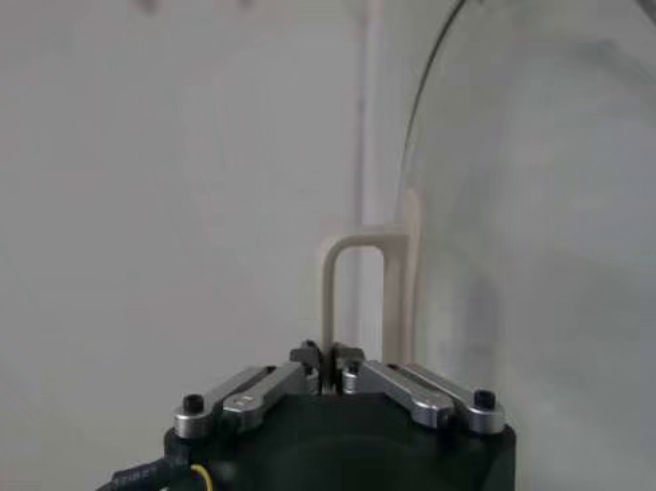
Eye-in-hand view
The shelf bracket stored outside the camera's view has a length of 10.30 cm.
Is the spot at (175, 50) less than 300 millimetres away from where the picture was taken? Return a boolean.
false
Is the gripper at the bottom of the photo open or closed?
The gripper is closed, with its fingertips nearly together.
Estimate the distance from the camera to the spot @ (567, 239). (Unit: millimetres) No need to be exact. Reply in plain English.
173 millimetres or so.
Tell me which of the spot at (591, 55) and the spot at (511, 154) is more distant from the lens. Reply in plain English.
My answer is the spot at (511, 154).
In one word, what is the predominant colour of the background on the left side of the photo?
White
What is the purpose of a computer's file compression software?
File compression software reduces the amount of storage space that files occupy.
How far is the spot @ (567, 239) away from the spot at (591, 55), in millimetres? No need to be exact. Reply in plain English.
That's roughly 66 millimetres.
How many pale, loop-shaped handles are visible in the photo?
There is one pale, loop-shaped handle visible.
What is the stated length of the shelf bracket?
10.30 cm
